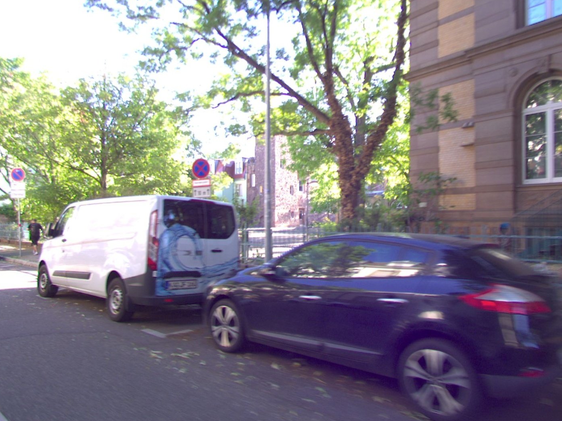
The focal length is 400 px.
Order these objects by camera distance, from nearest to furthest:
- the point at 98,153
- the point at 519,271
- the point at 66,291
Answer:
the point at 519,271 → the point at 66,291 → the point at 98,153

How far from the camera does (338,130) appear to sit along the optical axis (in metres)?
10.9

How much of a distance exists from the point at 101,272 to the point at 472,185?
1124 cm

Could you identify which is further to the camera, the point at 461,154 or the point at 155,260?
the point at 461,154

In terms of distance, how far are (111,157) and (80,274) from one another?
1304 centimetres

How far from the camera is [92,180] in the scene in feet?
64.6

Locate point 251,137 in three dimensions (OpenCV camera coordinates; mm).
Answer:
(-1159, -2822, 16073)

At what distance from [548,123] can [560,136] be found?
0.58 m

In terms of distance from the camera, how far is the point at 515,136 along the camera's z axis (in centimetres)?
1166

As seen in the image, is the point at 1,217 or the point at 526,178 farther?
the point at 1,217

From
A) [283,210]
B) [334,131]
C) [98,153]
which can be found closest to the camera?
[334,131]

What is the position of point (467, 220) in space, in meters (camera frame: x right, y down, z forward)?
(6.18, 0.31, 12.93)

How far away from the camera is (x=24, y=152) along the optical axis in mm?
21675

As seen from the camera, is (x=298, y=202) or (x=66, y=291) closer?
(x=66, y=291)

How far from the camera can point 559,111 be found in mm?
11443

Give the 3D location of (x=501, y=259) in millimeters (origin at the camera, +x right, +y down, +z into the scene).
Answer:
(1785, 387, 3139)

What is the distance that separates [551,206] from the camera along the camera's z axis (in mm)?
11030

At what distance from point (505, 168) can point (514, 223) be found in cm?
167

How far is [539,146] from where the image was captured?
37.9ft

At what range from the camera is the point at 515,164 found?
38.1 feet

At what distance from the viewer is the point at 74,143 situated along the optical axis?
19938mm

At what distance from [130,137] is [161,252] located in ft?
47.0

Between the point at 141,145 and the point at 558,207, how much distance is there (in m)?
17.2
